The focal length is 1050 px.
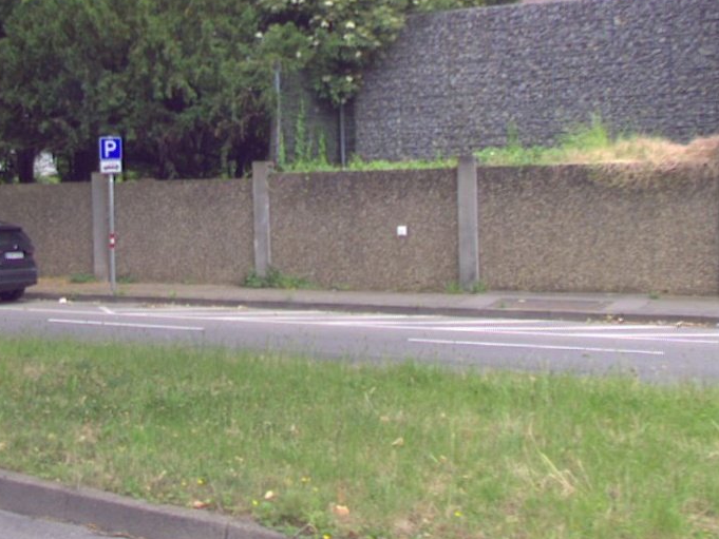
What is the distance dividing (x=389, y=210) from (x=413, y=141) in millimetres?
3227

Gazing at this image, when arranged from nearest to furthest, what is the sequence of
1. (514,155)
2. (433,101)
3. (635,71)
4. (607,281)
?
(607,281), (514,155), (635,71), (433,101)

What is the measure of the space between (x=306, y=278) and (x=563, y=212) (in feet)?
15.6

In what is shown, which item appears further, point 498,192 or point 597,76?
point 597,76

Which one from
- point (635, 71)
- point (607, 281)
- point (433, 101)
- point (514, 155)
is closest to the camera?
point (607, 281)

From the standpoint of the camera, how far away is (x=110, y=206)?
21.7m

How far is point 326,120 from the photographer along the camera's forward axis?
881 inches

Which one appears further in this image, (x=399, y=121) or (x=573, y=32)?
(x=399, y=121)

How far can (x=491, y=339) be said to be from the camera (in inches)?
539

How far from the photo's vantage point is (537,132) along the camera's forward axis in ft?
69.1

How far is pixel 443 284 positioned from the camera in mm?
18867

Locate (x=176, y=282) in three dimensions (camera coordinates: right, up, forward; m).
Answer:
(-3.68, -0.26, 21.12)

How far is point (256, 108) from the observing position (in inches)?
801

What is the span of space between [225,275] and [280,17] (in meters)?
5.60

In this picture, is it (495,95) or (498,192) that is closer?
(498,192)

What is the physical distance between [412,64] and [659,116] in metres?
4.71

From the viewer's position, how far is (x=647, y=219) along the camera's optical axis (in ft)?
57.5

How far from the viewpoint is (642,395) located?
769 cm

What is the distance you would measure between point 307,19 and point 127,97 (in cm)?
422

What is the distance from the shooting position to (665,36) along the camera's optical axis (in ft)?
66.0

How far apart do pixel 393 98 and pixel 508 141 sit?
368 centimetres

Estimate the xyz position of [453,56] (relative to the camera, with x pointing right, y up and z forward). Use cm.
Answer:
(180, 413, 2152)

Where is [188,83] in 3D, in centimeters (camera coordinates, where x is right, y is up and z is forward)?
(-343, 365, 2090)
